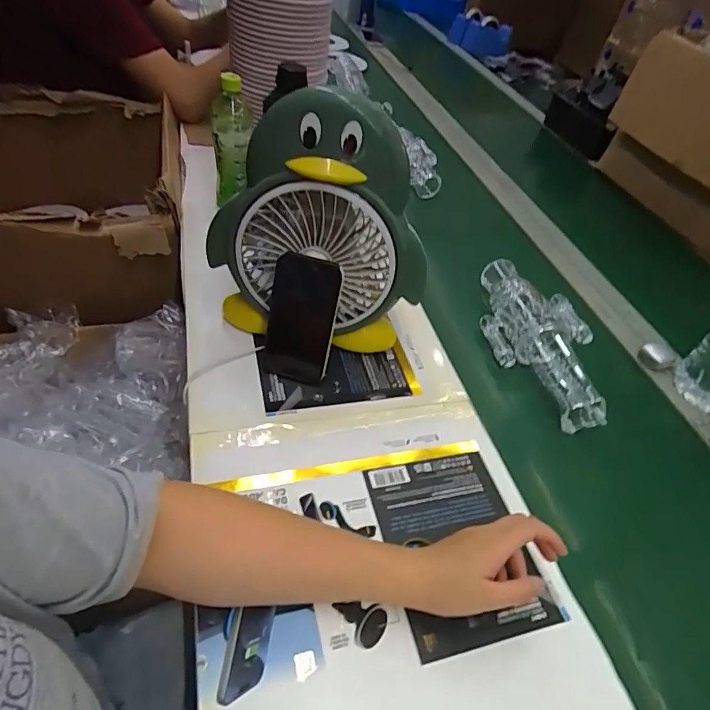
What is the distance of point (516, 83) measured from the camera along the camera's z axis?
5.340 ft

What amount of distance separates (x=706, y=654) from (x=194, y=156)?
1.15m

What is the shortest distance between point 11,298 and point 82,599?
1.834ft

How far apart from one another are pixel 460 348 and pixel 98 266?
77.1cm

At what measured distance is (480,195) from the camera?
3.208 ft

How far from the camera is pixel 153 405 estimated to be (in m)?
0.69

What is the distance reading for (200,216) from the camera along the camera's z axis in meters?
0.96

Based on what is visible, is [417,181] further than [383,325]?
Yes

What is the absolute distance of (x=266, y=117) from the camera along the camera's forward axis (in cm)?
47.5

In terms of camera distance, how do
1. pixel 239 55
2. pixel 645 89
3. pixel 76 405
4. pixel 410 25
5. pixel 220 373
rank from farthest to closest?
pixel 410 25, pixel 239 55, pixel 645 89, pixel 76 405, pixel 220 373

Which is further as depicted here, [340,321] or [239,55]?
[239,55]

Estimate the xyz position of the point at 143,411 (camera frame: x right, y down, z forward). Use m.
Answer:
(-0.308, 0.083, 0.692)

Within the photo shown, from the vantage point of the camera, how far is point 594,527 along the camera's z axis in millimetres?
709

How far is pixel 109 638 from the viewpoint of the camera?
494 mm

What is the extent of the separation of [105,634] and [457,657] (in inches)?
14.38

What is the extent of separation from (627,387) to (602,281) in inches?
7.62

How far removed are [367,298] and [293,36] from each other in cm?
87.9

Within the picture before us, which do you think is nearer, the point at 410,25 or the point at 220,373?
the point at 220,373

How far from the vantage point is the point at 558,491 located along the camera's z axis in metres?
0.78

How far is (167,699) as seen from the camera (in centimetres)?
46.3

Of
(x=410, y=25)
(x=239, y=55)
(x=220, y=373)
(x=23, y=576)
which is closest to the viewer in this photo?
(x=23, y=576)

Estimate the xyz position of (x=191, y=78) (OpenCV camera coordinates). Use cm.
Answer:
(-36.5, -61.6, 105.8)

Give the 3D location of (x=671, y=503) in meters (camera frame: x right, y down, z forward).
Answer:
(0.435, 0.204, 0.653)
